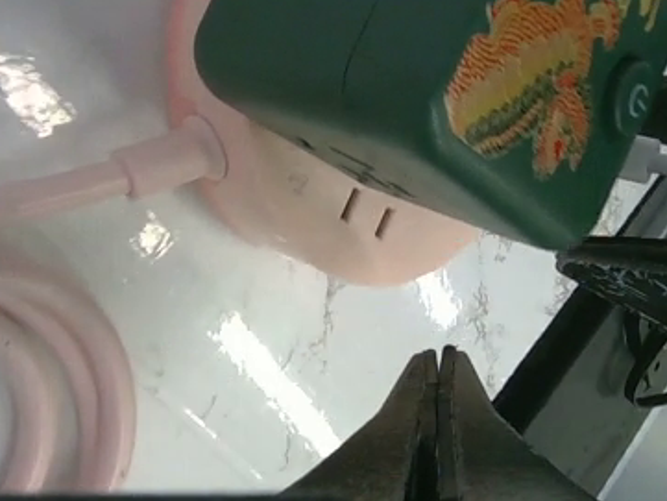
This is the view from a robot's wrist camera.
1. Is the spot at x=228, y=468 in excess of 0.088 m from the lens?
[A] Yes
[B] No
[A] Yes
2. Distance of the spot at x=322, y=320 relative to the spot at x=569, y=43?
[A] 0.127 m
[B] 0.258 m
[A] 0.127 m
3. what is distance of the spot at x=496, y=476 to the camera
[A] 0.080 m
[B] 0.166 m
[A] 0.080 m
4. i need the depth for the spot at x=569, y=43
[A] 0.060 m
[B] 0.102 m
[B] 0.102 m
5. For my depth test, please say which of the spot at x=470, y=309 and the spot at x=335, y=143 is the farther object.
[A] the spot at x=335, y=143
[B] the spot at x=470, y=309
[B] the spot at x=470, y=309
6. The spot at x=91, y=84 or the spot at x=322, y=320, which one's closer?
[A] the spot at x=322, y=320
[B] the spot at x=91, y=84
[B] the spot at x=91, y=84
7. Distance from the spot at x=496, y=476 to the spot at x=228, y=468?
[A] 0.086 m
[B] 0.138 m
[B] 0.138 m
